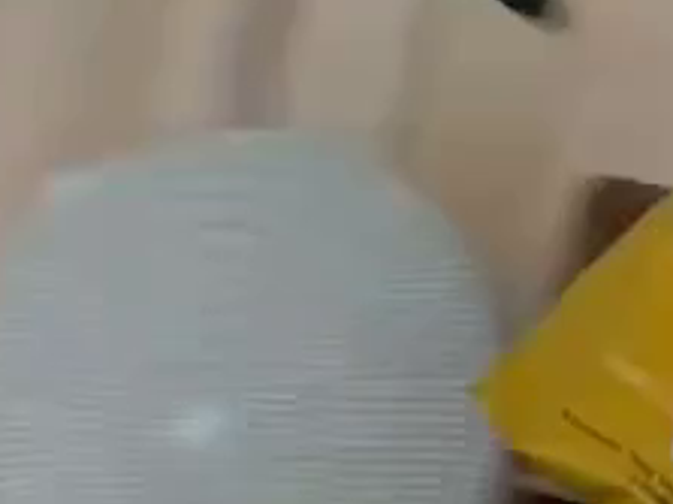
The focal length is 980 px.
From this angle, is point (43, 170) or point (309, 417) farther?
point (43, 170)

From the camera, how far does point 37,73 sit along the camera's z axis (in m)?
0.366

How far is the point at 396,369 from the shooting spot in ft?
0.994

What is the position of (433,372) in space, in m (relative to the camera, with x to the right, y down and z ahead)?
(0.030, 0.037, 0.299)

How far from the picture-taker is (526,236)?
30.5 centimetres

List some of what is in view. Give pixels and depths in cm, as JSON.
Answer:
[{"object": "yellow tea sachet", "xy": [668, 348], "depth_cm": 9.1}]

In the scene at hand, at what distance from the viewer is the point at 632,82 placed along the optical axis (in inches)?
12.09

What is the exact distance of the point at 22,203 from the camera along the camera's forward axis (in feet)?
1.165

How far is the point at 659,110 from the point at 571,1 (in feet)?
0.157

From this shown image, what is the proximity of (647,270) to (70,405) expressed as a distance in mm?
262

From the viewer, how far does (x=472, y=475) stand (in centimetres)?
28.8

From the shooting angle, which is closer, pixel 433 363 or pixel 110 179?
pixel 433 363

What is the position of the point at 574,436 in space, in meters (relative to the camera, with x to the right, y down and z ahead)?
(0.021, 0.016, 0.084)

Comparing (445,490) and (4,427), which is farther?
(4,427)

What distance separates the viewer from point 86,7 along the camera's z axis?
367 mm

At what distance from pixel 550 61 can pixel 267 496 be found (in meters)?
0.164

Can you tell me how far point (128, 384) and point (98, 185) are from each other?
0.221 feet

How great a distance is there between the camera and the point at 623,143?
0.303 metres
